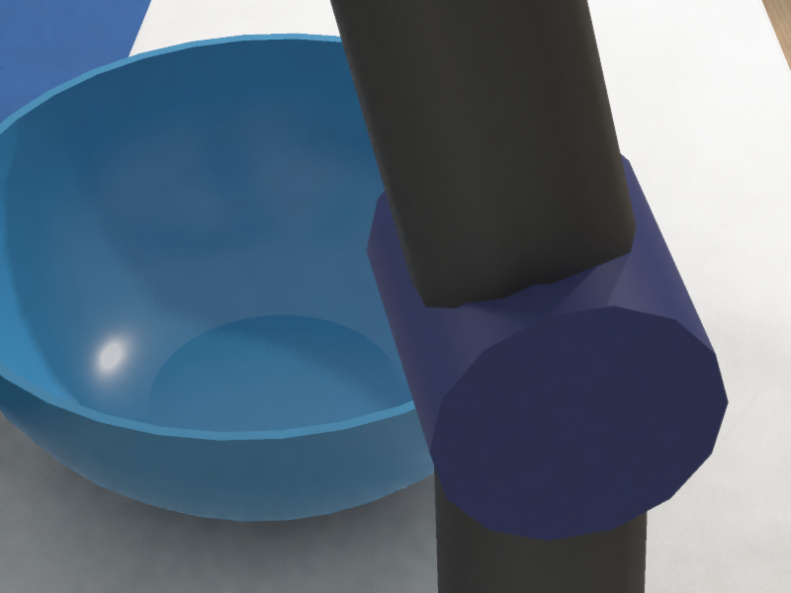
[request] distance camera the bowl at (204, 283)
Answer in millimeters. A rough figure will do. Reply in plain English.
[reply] Maybe 826 millimeters.
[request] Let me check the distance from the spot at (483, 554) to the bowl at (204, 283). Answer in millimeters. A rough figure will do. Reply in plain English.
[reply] The distance is about 290 millimeters.
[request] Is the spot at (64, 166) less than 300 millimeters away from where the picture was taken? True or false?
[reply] False
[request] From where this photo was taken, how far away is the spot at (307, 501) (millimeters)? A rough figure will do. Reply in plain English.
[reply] Looks like 713 millimeters.
